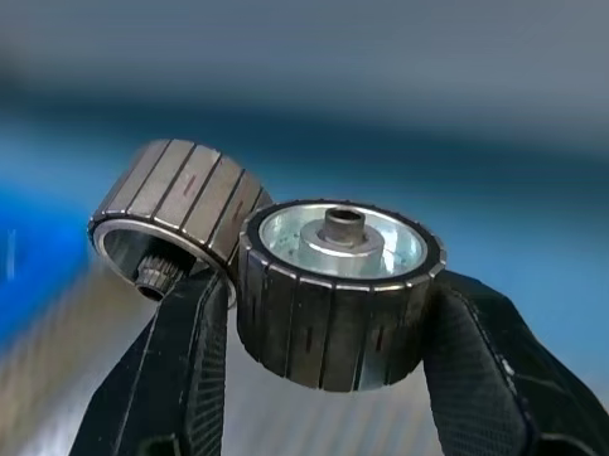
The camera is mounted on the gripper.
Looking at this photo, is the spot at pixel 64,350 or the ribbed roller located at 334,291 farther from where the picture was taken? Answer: Of the pair the spot at pixel 64,350 and the ribbed roller located at 334,291, the one farther out is the spot at pixel 64,350.
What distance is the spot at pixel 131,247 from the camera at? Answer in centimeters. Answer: The depth of the spot at pixel 131,247 is 10.4cm.
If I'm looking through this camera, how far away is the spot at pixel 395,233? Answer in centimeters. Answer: The depth of the spot at pixel 395,233 is 10.0cm.
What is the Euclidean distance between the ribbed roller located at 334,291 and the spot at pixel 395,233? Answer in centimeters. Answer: In the real scene, the ribbed roller located at 334,291 and the spot at pixel 395,233 are separated by 2.8cm, point to point.
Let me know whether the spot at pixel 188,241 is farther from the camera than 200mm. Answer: no
